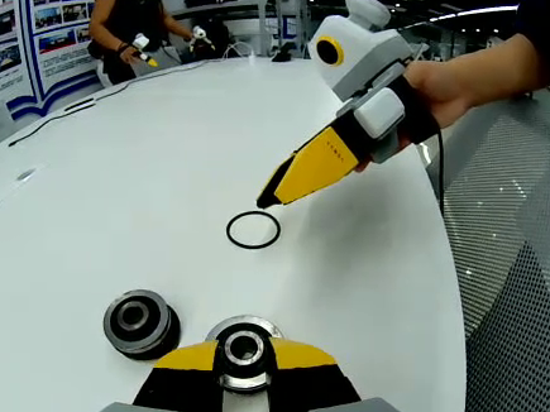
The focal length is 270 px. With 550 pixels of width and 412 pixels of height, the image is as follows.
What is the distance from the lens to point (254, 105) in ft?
1.662

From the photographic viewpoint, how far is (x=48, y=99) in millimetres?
1460

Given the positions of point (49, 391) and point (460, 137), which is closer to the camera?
point (49, 391)

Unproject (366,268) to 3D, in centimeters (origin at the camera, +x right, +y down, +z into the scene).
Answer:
(6.7, 4.4, 18.3)

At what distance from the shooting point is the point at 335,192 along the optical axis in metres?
0.259

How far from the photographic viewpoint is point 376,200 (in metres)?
0.251

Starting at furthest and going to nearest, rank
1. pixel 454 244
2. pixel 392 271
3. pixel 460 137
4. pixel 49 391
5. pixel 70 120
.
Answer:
pixel 70 120
pixel 460 137
pixel 454 244
pixel 392 271
pixel 49 391

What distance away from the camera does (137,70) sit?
119.5 cm

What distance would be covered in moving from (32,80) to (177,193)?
2205mm

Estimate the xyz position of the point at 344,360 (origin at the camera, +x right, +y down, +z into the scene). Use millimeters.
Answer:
(41, 84, 127)

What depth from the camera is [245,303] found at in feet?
0.516

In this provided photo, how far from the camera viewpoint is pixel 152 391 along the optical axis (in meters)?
0.057

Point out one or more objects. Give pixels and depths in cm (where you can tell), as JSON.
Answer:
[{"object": "loose rubber ring", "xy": [254, 230]}, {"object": "metal wheel", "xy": [244, 350], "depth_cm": 12.5}]

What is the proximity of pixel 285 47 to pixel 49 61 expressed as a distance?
1834 millimetres

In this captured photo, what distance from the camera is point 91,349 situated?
11.7 cm

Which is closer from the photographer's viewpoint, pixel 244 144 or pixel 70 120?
pixel 244 144

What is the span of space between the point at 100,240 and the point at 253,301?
0.145 meters

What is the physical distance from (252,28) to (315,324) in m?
3.506
